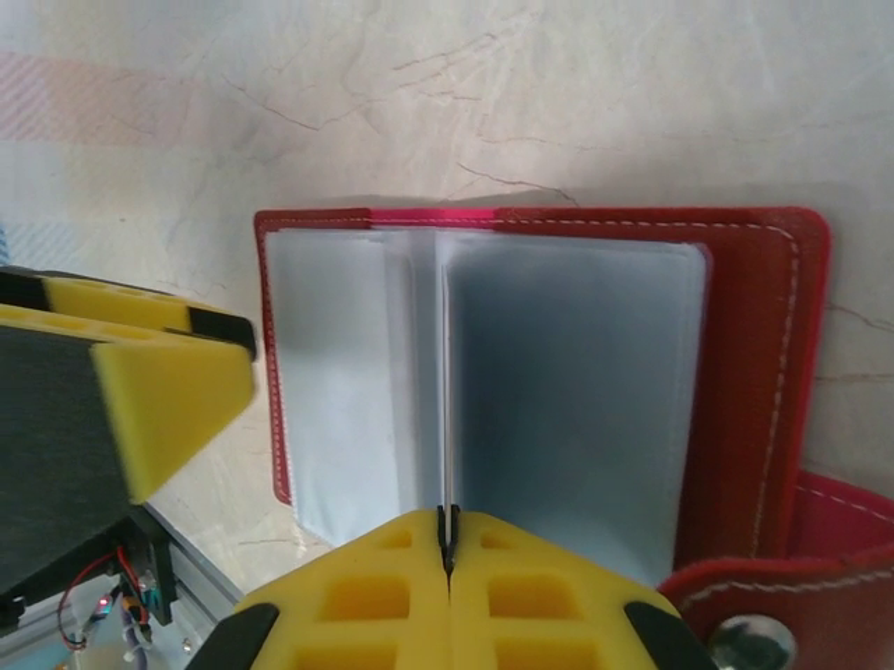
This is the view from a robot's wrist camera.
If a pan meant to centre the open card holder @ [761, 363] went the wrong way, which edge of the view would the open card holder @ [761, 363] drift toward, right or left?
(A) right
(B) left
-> (A) right
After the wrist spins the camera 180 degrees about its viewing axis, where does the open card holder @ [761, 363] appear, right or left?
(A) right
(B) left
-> (B) left
